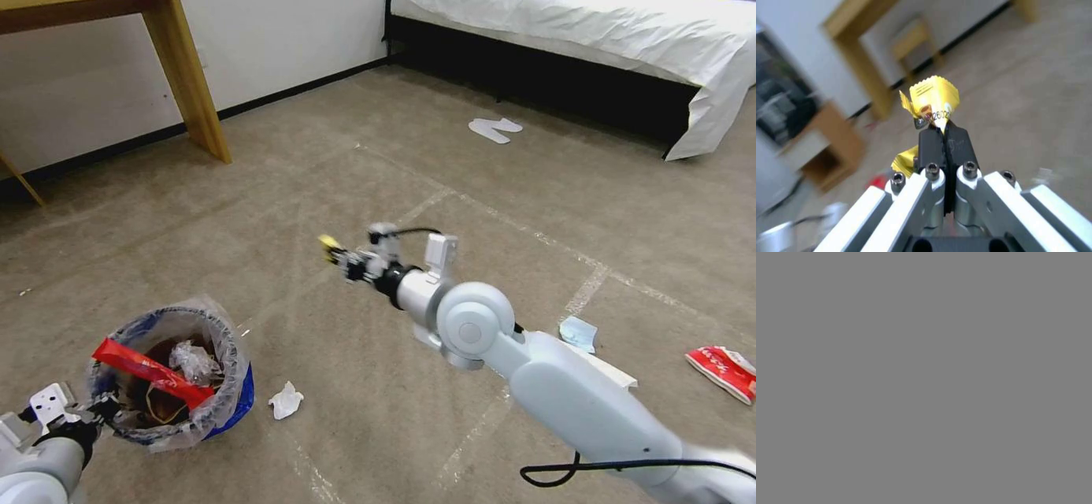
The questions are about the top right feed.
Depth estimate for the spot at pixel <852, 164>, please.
143 centimeters
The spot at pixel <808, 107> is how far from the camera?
132 centimeters
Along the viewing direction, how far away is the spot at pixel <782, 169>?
207 centimeters
